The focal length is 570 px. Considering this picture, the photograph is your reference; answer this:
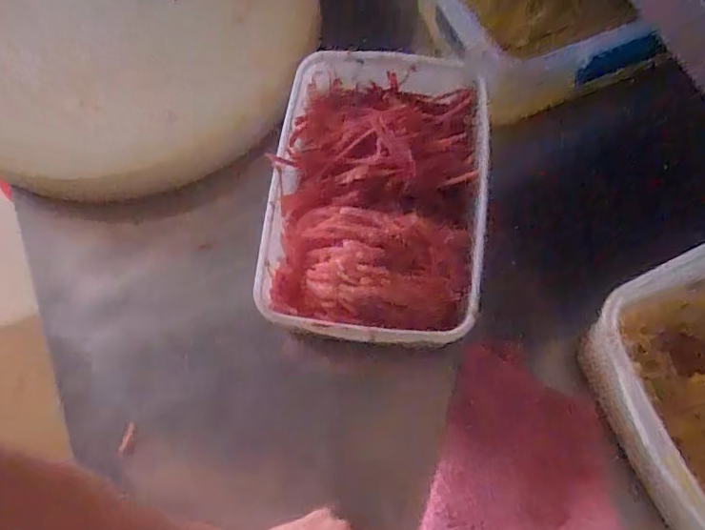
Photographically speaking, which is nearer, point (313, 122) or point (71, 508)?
point (71, 508)

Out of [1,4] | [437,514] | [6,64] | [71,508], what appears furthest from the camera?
[6,64]

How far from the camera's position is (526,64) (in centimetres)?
51.0

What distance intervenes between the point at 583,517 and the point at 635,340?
13.4cm

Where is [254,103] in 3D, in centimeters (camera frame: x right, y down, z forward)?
(-10.0, -16.5, 57.8)

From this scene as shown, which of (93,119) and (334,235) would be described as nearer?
(334,235)

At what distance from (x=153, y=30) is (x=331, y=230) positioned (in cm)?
23.9

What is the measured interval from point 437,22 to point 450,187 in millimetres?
308

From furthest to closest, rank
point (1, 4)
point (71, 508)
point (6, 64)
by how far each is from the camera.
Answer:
point (6, 64) → point (1, 4) → point (71, 508)

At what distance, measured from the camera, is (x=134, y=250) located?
575 mm

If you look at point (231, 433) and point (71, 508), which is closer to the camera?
point (71, 508)

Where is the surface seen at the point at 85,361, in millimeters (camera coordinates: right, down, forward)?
(-251, 91, 532)

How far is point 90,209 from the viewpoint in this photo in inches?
22.72

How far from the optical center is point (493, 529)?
419 millimetres

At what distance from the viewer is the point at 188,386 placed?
21.12 inches

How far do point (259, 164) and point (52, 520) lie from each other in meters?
0.346

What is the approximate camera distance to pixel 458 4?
66.0cm

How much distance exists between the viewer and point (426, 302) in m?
0.440

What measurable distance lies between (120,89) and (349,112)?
0.232m

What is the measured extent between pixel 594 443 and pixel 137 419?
0.397 metres

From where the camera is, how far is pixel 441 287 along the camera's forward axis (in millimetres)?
432

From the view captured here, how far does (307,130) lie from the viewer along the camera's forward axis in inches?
19.92

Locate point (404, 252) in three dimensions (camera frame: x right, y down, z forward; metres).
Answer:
(0.040, -0.010, 0.438)
